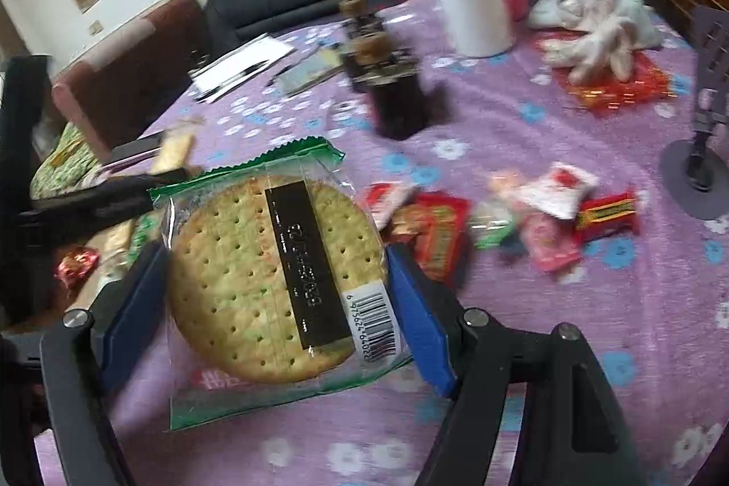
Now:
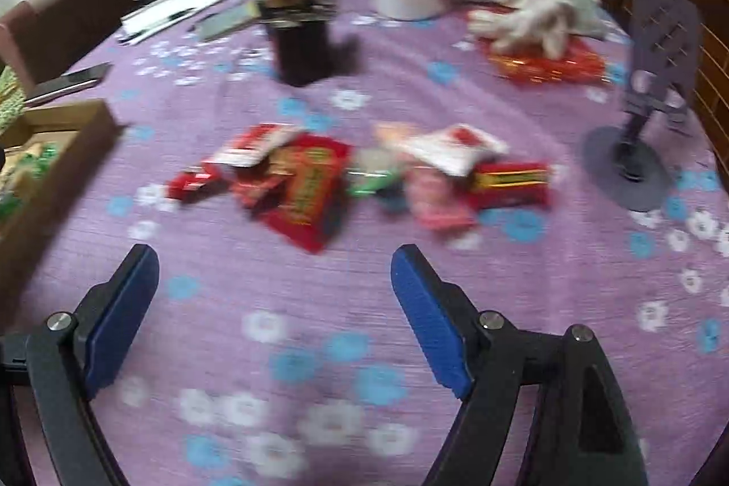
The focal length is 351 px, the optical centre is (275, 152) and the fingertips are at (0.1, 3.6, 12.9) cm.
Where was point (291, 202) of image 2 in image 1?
[428, 261]
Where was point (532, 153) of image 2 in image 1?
[619, 182]
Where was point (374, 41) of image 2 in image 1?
[461, 86]
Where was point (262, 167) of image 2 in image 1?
[389, 229]
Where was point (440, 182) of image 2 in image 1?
[550, 225]
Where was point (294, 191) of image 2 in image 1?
[429, 251]
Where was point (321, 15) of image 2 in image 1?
[410, 66]
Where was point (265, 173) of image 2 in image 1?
[392, 234]
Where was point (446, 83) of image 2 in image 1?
[536, 124]
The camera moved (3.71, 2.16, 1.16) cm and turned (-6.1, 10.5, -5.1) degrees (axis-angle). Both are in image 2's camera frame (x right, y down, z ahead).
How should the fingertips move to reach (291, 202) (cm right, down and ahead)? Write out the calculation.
In image 1: (428, 261)
Lens distortion: too large to triangulate
Depth by eye ≈ 18.8 cm
Right of the camera = (x − centre x) × depth / focal length = (291 − 275) × 18.8 / 351 = 0.9 cm
Down from the camera = (y − centre y) × depth / focal length = (202 − 152) × 18.8 / 351 = 2.7 cm
Offset = (right, down, depth) − fingertips = (0.9, 2.7, 18.8) − (0.1, 3.6, 12.9) = (0.8, -0.9, 5.9) cm
If I closed now, would that point be between the fingertips? no
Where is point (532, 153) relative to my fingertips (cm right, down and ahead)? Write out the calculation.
In image 1: (619, 182)
Lens distortion: too large to triangulate
Depth by eye ≈ 18.3 cm
Right of the camera ≈ 16.7 cm
Down from the camera ≈ 0.1 cm
Offset = (right, down, depth) − fingertips = (16.7, 0.1, 18.3) − (0.1, 3.6, 12.9) = (16.6, -3.5, 5.4) cm
If I closed now, would that point be between the fingertips? no
